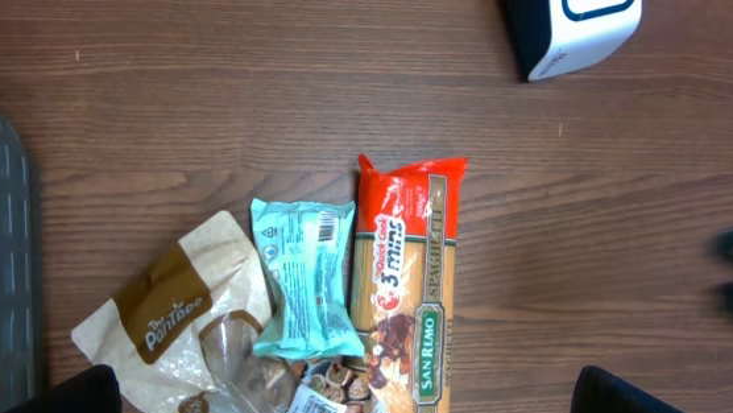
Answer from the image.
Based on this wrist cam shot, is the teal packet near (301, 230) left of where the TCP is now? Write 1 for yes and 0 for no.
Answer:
1
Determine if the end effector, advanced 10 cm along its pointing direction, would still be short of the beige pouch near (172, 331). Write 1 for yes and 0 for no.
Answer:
1
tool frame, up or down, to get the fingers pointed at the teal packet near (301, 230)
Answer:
Down.
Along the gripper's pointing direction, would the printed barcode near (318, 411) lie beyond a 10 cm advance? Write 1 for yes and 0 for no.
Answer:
1
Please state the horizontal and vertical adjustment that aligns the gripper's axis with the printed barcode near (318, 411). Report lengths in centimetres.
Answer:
1.5 cm to the left, then 17.5 cm down.
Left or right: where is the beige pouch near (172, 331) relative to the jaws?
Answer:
Left.
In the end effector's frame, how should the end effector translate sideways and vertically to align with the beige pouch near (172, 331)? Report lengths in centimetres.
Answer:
12.1 cm to the left, then 12.4 cm down.
